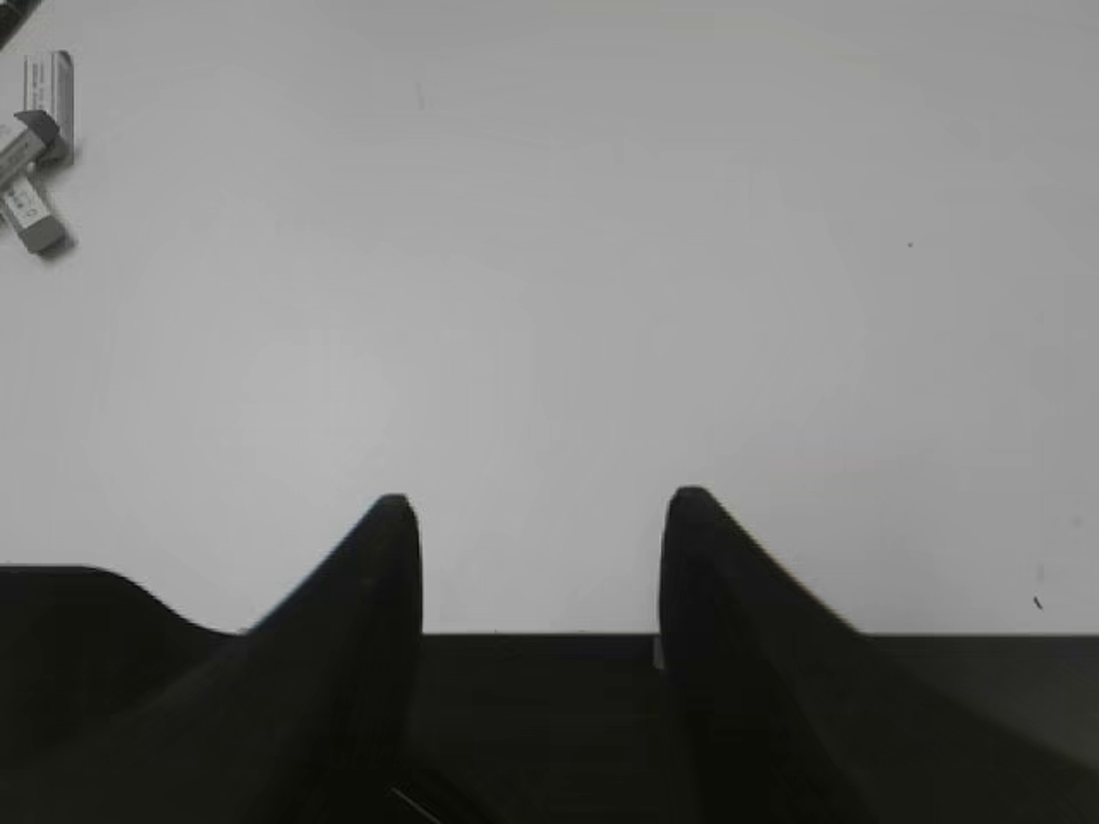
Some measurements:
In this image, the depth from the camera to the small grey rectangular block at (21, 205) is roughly 354 millimeters.
